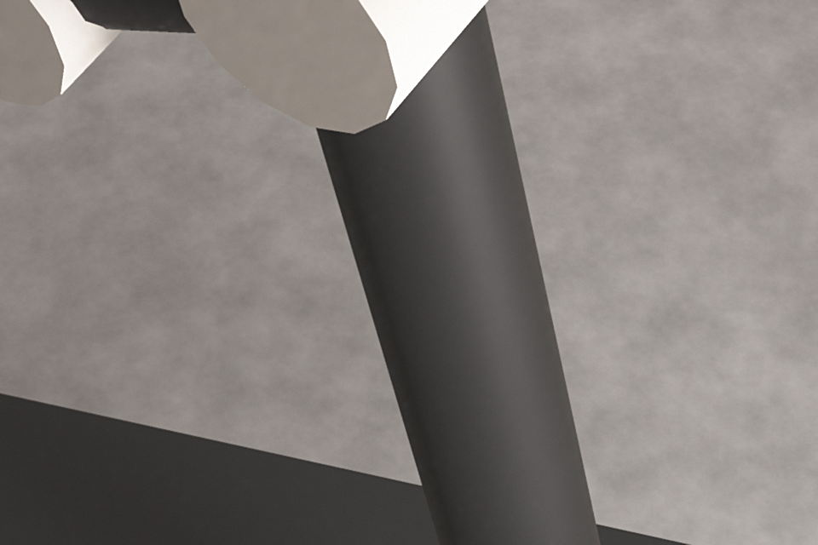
Q: Please tell me the depth of the spot at pixel [753, 115] as seen from the camera.
A: 2.63 m
Q: How far is the spot at pixel [355, 281] from me, looking through this camera?
A: 2.50 m
Q: Quick one: the spot at pixel [49, 60] nearer the lens than the spot at pixel [772, 457]?
A: Yes
Q: What depth would a depth sensor at the camera report for the spot at pixel [557, 330]?
A: 2.46 m
